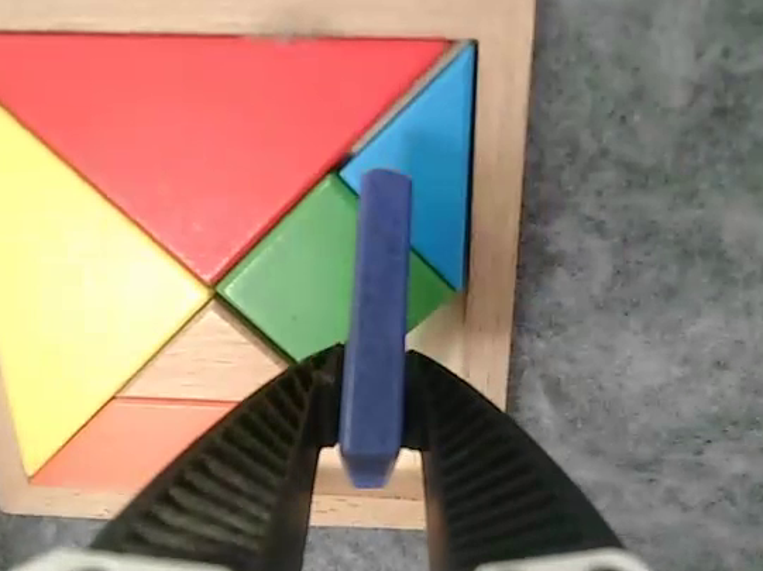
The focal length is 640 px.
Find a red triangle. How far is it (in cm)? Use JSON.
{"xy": [219, 112], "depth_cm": 12.2}
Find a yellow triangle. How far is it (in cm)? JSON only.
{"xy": [64, 293], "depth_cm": 13.7}
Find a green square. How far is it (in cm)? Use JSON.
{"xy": [303, 281], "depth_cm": 13.3}
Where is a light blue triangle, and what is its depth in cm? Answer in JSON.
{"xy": [436, 167], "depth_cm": 12.5}
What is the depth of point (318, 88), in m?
0.120
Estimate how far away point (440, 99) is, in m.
0.120
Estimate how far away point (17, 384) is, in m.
0.145
